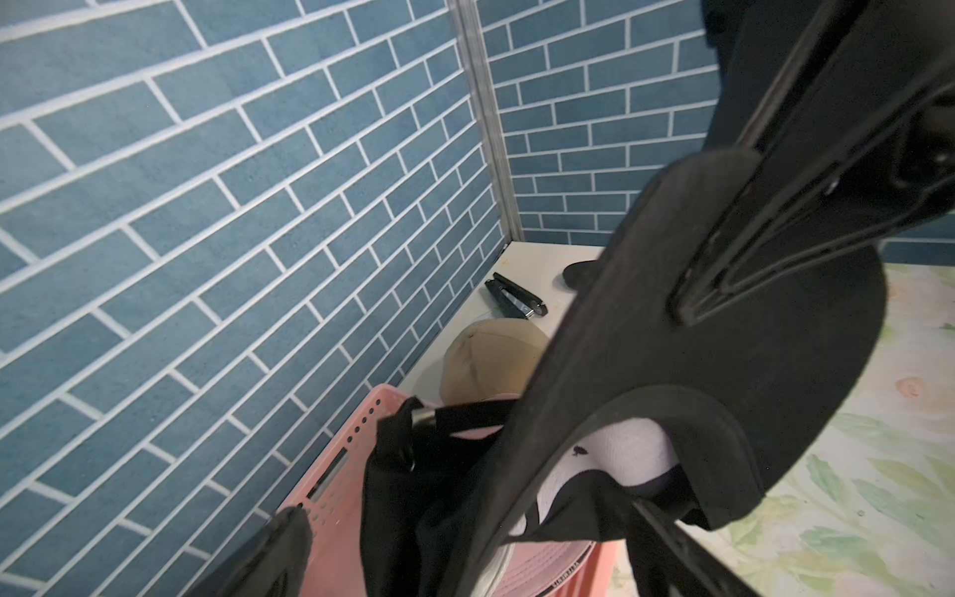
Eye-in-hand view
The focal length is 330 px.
how much to nudge the hand left or right for the pink basket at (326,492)
No need to be exact. Reply in plain English. Seen from the wrist camera, the pink basket is offset from the fingertips by 179 mm to the left.
Where along the depth axis is the pink basket, counting from the camera? No need to be exact. Reply in plain English. The range from the camera to the pink basket is 428 mm.
